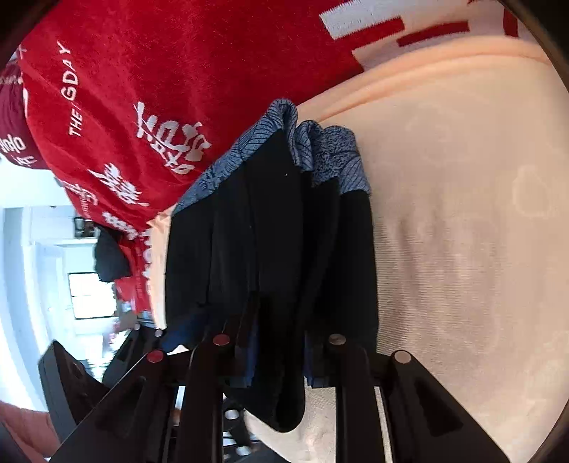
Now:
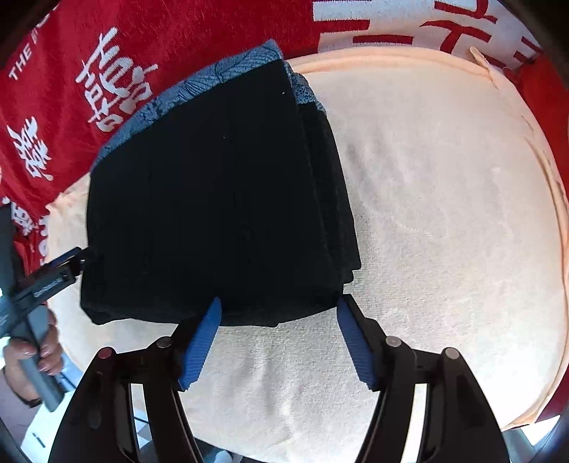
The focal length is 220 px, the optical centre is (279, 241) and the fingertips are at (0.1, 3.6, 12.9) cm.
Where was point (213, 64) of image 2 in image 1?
[238, 139]
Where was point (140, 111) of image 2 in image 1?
[202, 176]
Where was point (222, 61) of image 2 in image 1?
[242, 136]
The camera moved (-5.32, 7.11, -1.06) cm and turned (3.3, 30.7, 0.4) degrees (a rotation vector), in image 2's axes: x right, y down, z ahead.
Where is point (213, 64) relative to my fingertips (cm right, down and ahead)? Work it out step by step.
Same point in image 1: (238, 139)
Lens distortion: too large to triangulate
Depth ≈ 11.9 cm
Right of the camera ≈ -4.9 cm
Down from the camera ≈ -13.2 cm
From the fingertips = (right, down, depth) - fingertips = (-4.9, -13.2, 11.9) - (0.1, 3.6, 12.9) = (-5.0, -16.8, -1.0) cm
If I closed now, would that point be between the fingertips? no
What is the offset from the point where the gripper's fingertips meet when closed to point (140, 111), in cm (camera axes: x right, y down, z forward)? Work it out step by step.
Same point in image 1: (202, 176)
Lens distortion: too large to triangulate
Depth ≈ 14.3 cm
Right of the camera ≈ -12.5 cm
Down from the camera ≈ -11.7 cm
From the fingertips = (right, down, depth) - fingertips = (-12.5, -11.7, 14.3) - (0.1, 3.6, 12.9) = (-12.6, -15.3, 1.4) cm
If I closed now, would that point be between the fingertips? no
